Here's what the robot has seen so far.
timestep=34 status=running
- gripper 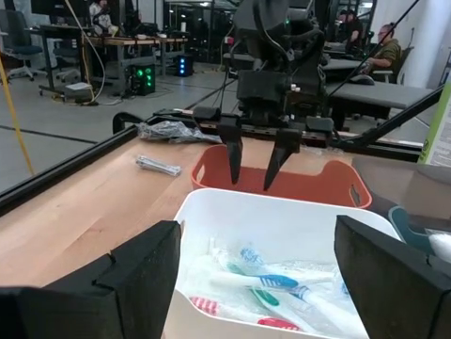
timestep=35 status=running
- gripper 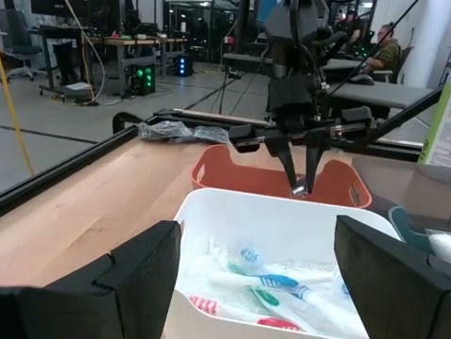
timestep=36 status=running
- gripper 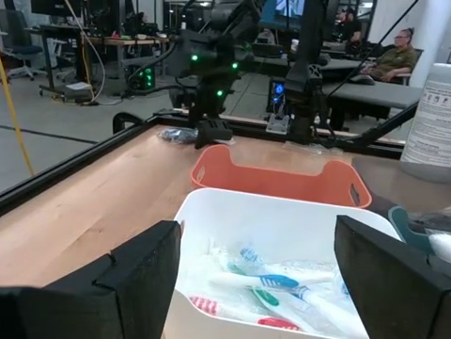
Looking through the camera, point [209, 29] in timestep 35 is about 446 cm away.
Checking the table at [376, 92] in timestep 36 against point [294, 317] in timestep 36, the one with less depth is point [294, 317] in timestep 36.
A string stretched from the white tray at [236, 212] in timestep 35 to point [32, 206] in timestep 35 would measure 28 cm.
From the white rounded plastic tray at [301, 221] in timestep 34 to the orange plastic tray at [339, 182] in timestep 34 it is 14 cm.
